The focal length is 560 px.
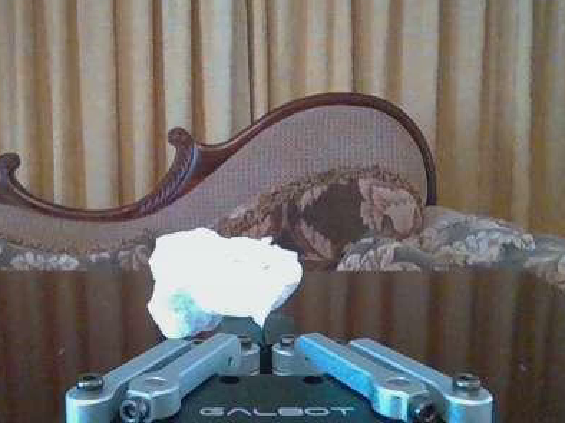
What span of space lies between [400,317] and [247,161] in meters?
1.31

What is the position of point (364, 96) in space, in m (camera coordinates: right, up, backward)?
(0.258, 0.364, -1.799)

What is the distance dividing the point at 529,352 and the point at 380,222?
108.8 cm

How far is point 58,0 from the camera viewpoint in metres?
2.15

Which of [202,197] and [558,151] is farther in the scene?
[558,151]

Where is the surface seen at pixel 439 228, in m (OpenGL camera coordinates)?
(0.405, -0.044, -1.504)

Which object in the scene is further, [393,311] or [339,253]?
[339,253]

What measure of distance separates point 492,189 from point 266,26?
1.16 meters

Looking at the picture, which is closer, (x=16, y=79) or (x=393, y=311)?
(x=393, y=311)

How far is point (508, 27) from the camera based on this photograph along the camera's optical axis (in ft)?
7.63

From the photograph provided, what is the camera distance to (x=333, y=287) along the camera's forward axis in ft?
1.86

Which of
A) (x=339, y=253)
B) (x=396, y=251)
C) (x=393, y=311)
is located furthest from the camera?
(x=339, y=253)

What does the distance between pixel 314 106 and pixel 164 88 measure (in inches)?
30.18

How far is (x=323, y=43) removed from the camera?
7.554ft

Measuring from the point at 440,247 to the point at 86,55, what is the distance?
159.1 cm

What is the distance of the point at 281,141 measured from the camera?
1754 mm

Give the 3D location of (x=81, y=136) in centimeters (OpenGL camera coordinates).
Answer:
(-83.8, 31.0, -226.3)

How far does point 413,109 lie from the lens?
2.34m

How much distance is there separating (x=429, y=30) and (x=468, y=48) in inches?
6.91

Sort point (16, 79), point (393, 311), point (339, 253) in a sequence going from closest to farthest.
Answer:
1. point (393, 311)
2. point (339, 253)
3. point (16, 79)

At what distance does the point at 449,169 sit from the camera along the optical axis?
2389 millimetres

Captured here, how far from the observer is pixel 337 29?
89.85 inches

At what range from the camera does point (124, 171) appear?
2.29 m
